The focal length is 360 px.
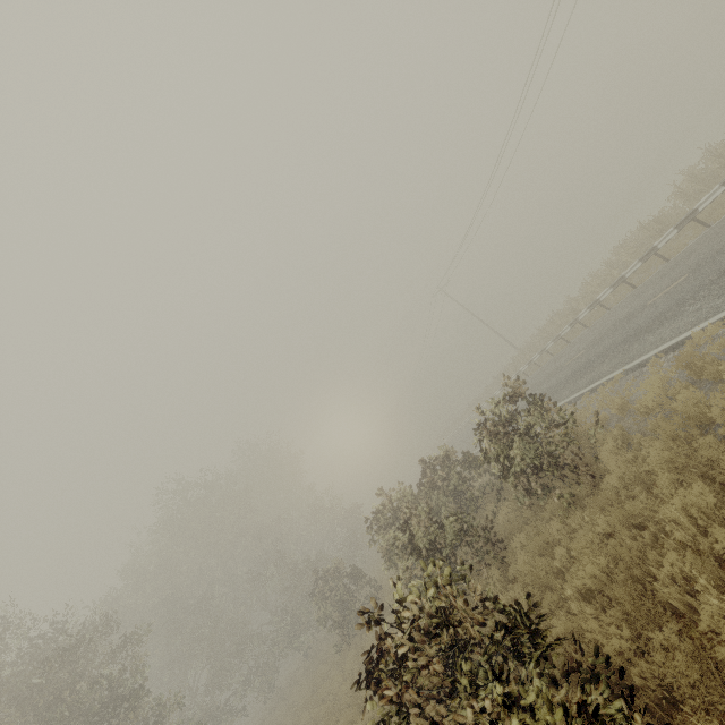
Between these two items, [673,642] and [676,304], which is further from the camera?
[676,304]

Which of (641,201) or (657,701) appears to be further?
(641,201)

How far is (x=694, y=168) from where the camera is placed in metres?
18.0

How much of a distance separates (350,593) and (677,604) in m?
18.8

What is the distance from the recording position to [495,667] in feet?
14.7

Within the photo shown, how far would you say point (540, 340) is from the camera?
1156 inches

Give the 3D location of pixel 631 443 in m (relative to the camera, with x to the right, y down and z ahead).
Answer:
(5.71, 1.72, 7.69)

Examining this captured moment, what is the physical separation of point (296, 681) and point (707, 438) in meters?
28.7

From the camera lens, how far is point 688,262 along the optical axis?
12.3 metres

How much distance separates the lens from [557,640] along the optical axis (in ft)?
12.5

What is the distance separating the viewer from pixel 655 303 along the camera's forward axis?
12.4 meters

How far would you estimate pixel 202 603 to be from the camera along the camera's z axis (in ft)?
76.1

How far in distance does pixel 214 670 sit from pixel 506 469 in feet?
84.4

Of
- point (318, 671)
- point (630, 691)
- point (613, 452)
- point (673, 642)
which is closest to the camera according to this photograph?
point (630, 691)

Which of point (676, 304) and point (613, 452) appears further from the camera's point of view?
point (676, 304)

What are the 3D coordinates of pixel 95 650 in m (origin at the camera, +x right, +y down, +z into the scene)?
(-10.84, 11.71, 14.73)

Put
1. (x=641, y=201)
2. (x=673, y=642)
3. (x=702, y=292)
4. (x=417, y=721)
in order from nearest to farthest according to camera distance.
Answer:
(x=417, y=721)
(x=673, y=642)
(x=702, y=292)
(x=641, y=201)

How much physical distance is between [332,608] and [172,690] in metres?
16.6

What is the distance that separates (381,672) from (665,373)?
9197mm

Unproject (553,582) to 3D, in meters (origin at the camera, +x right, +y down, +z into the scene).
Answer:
(3.64, 4.20, 6.91)

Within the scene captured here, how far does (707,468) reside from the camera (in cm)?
528
